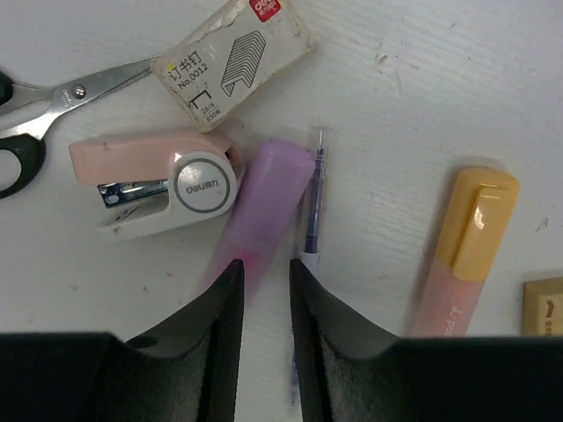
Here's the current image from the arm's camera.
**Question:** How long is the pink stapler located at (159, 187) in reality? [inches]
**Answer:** 2.3 in

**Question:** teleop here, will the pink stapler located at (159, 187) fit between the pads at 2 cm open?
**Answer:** no

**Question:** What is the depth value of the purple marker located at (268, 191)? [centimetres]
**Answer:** 15.0 cm

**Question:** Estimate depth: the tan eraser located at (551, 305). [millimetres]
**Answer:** 168 mm

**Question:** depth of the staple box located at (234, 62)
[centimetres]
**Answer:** 13.6 cm

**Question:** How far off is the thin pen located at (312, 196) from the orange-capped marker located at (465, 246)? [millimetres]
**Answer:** 65 mm

